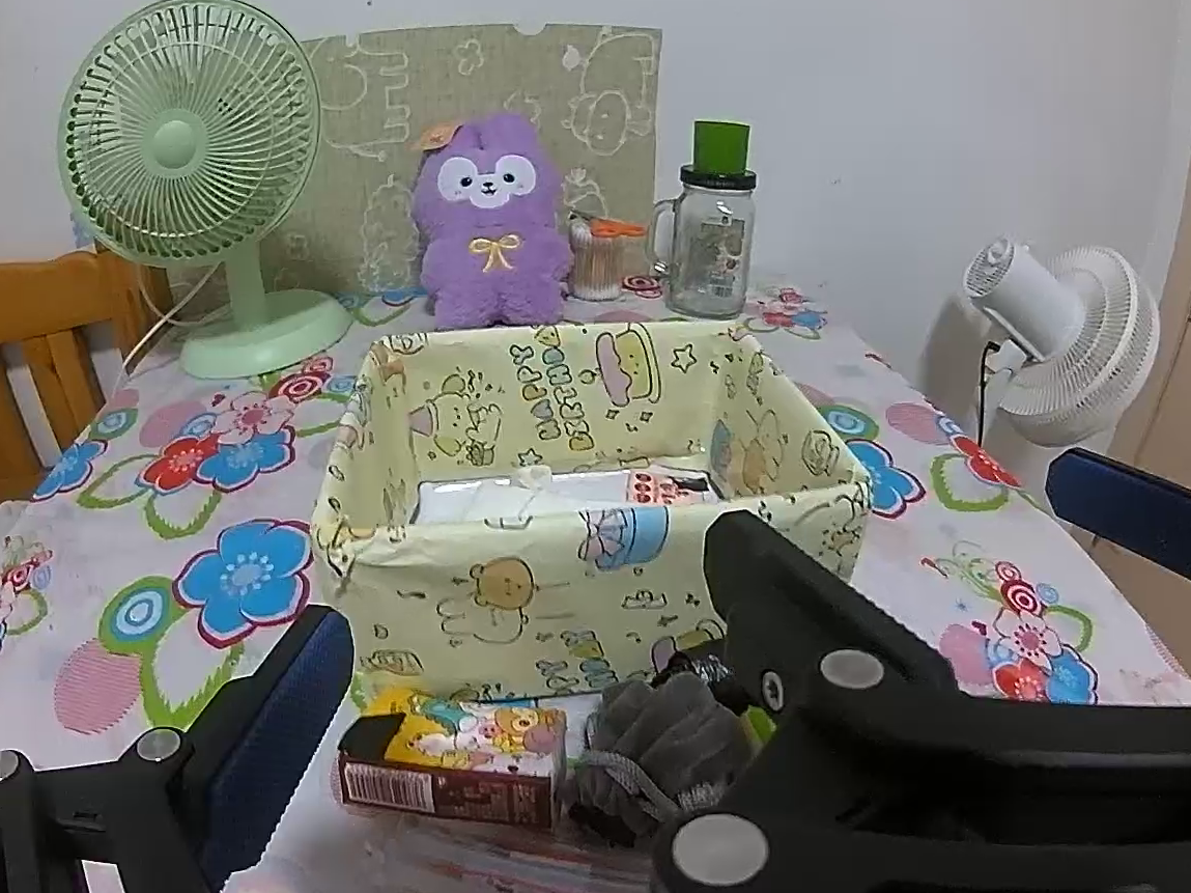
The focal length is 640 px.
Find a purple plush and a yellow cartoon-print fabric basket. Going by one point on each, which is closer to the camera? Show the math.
Purple plush: at (485, 195), depth ≈ 54.4 cm
Yellow cartoon-print fabric basket: at (543, 602), depth ≈ 20.8 cm
Compare the depths: 20.8 < 54.4
Closer to the camera: yellow cartoon-print fabric basket
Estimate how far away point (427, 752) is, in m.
0.185
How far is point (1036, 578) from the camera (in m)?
0.300
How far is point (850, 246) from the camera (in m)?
0.748
